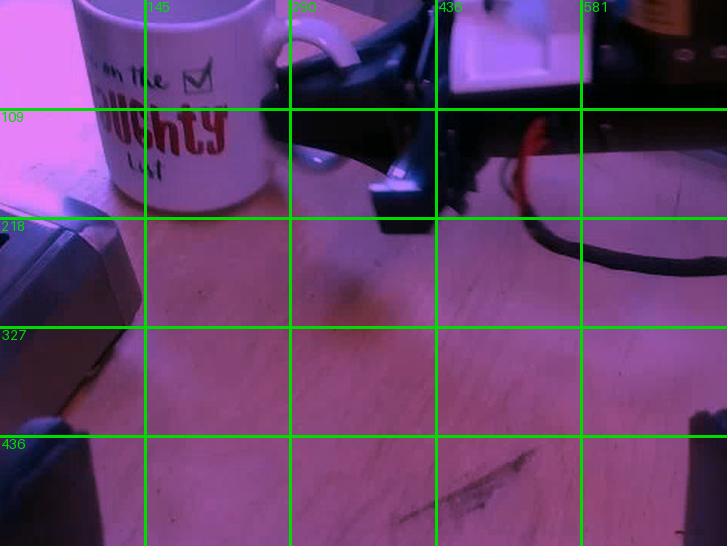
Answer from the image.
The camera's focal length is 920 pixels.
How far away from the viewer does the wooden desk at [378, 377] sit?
378 mm.
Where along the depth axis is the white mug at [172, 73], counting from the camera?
362 mm.
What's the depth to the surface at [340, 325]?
396 mm.
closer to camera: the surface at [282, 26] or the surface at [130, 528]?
The surface at [130, 528].
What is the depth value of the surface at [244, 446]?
343 mm.
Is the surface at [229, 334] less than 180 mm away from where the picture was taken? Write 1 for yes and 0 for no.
0
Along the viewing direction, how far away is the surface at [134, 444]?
336 mm.
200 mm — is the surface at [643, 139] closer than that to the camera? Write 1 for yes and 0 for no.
0
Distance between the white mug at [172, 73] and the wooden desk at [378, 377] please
145 mm.
